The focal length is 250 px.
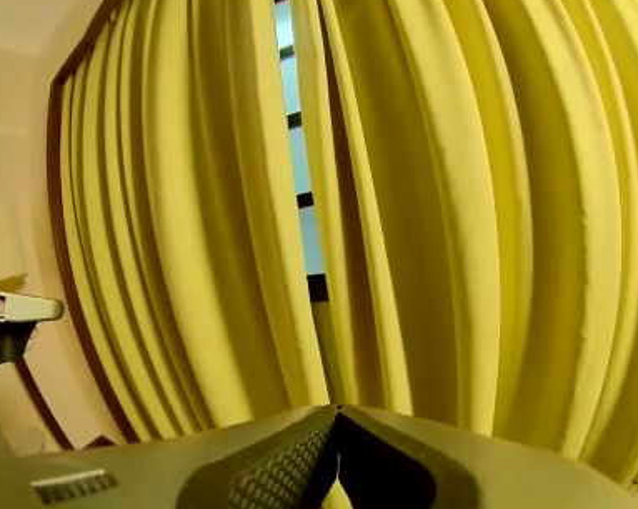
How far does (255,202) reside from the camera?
0.581 m

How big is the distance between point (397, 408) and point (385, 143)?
658 mm

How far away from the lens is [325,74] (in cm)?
52.4

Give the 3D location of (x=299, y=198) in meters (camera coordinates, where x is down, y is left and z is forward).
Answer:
(-0.178, 0.064, 0.797)

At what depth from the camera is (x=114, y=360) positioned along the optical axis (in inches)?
37.02

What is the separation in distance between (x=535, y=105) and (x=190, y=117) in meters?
0.918

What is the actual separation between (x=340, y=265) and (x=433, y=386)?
0.405 metres

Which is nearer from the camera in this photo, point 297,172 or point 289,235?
point 289,235

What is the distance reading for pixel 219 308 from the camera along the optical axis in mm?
747

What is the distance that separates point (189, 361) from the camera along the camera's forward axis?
80.3cm

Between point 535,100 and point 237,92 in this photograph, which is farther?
point 237,92

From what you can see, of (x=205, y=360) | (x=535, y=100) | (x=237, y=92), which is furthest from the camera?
(x=205, y=360)

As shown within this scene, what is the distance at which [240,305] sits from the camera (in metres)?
0.742

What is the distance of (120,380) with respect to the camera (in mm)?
951

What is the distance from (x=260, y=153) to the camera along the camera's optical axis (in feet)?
1.747

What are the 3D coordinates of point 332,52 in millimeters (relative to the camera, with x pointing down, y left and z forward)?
(-475, -24, 510)

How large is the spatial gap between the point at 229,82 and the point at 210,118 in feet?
0.390

